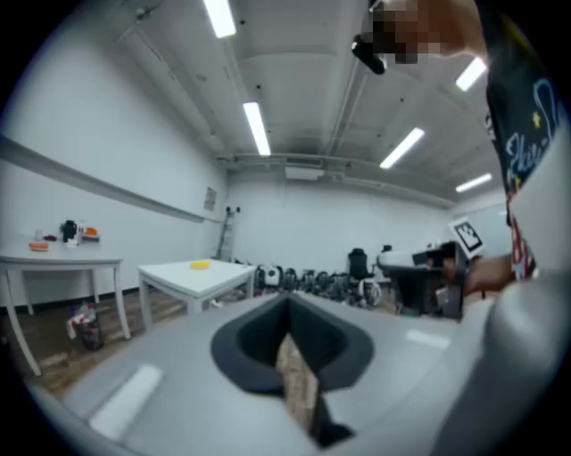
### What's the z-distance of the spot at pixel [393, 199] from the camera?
3.74m

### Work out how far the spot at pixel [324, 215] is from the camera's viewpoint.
3.76m

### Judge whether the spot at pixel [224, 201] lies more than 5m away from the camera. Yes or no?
no

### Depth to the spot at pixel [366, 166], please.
3.54m

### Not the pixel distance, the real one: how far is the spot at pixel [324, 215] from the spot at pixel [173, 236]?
3.70m

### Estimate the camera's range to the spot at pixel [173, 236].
2.19m

